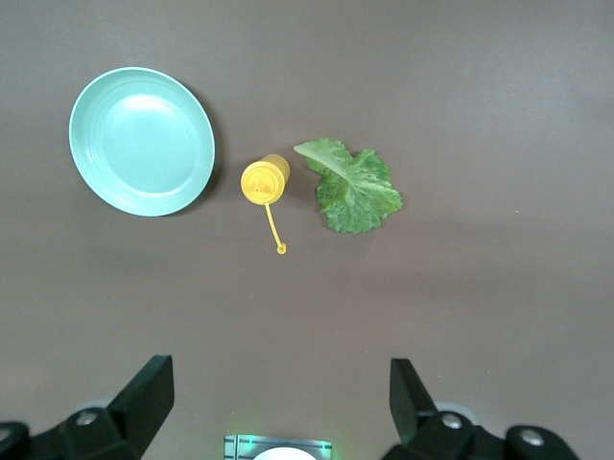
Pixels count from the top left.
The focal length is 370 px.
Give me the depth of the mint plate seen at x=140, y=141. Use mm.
524 mm
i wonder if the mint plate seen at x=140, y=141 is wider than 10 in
no
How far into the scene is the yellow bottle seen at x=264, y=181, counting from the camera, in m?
0.391 m
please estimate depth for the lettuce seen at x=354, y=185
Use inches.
20.6 in
